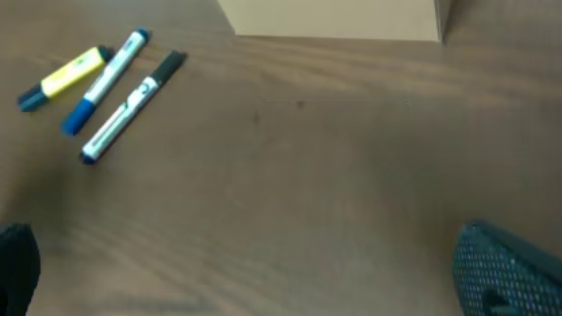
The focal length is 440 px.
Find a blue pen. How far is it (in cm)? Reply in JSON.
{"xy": [81, 111], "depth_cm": 44.2}
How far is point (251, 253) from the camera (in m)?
0.293
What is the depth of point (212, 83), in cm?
40.8
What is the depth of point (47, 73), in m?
0.535
